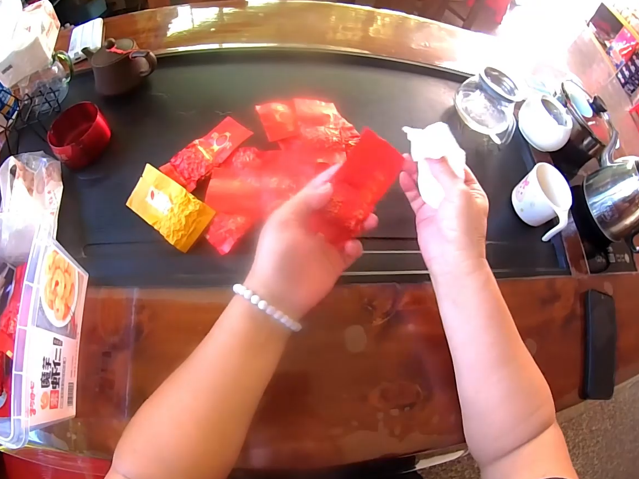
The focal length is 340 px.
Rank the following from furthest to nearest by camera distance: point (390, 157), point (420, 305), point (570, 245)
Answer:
point (570, 245)
point (420, 305)
point (390, 157)

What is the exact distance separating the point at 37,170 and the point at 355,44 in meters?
4.499

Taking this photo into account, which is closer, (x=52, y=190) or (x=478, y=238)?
(x=478, y=238)

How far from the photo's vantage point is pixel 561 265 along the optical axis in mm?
416

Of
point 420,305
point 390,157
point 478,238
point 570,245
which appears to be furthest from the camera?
point 570,245

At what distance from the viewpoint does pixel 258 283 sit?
0.275m

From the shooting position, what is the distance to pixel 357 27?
3.820 metres

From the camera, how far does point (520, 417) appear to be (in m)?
0.237

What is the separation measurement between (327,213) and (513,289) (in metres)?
0.265

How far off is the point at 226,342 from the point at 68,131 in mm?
389

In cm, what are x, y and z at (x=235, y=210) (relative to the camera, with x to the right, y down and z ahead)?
(-8.9, -3.2, 35.5)

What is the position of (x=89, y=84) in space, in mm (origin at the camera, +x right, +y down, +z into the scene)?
(-412, -294, 468)

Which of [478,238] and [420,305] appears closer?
[478,238]

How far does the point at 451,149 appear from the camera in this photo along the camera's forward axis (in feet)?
0.993

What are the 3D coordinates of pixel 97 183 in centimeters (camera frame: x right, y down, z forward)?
(-29.7, -8.3, 38.5)

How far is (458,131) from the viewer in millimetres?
492

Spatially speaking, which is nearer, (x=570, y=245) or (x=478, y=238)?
(x=478, y=238)

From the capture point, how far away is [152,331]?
306mm

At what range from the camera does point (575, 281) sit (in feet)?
1.314

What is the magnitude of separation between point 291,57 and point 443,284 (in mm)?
965

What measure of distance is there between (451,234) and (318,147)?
0.183m

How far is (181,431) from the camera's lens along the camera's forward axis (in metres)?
0.209

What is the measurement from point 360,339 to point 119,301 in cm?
28.6
